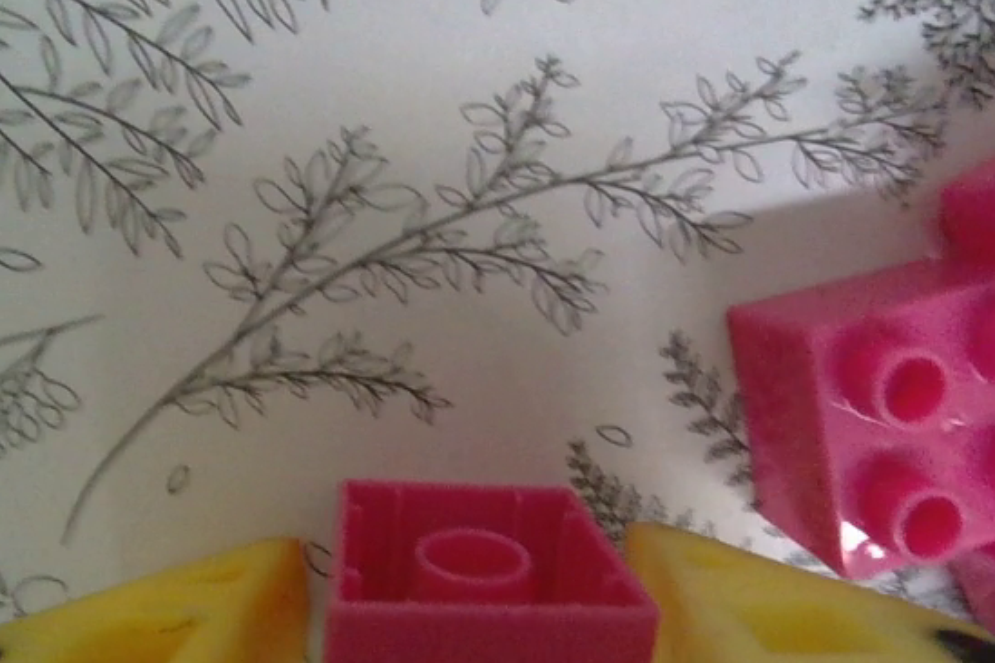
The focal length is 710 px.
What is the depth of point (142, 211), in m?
0.086
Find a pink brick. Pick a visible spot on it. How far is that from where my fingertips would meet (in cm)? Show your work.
Where the fingertips would meet: pixel (463, 563), depth ~ 9.4 cm
Pink brick: pixel (490, 616), depth ~ 6.4 cm
Ahead = object depth - fingertip depth = 6.4 - 9.4 = -3.0 cm
Right of the fingertips ~ 0.2 cm
Down from the fingertips ~ -0.6 cm
Straight-line distance = sqrt(ahead**2 + right**2 + down**2) = sqrt((-3.0)**2 + 0.2**2 + (-0.6)**2) = 3.1 cm
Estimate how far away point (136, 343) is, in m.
0.088
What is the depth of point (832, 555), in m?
0.084
